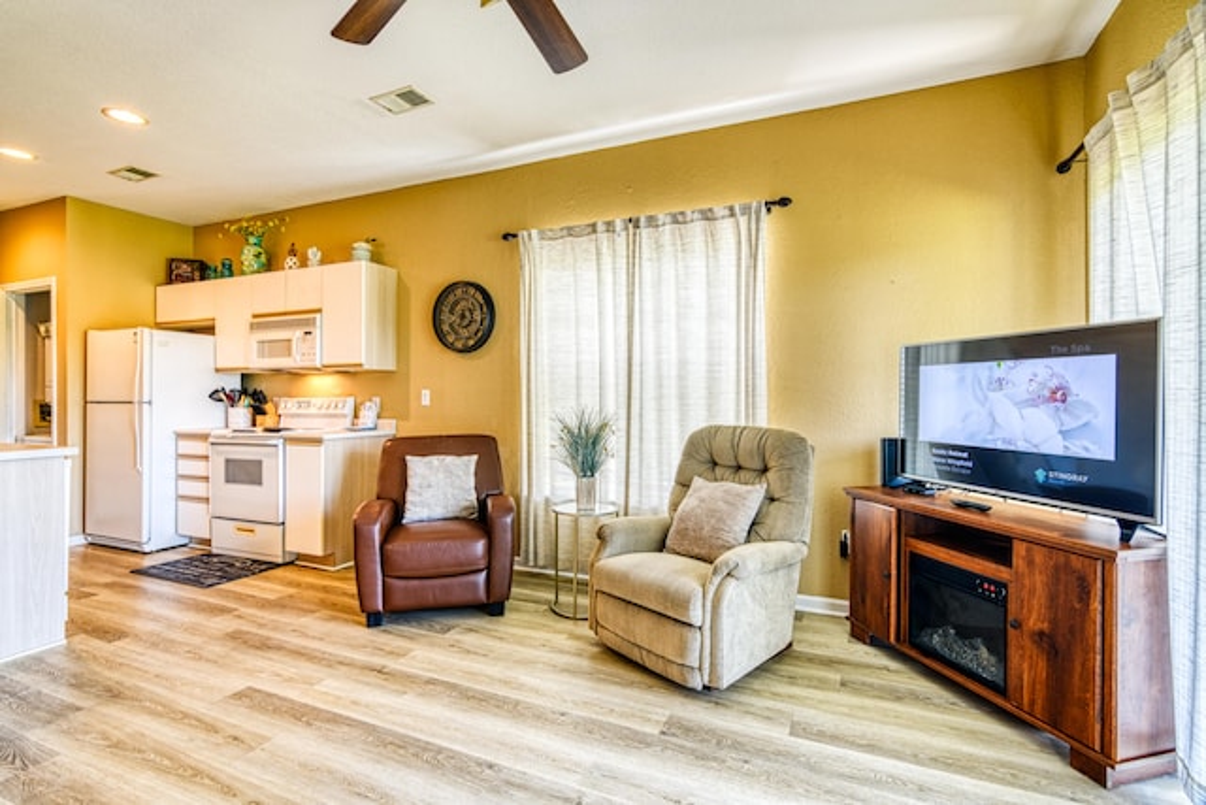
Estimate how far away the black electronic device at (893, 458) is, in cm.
277.9
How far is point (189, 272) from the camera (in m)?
5.07
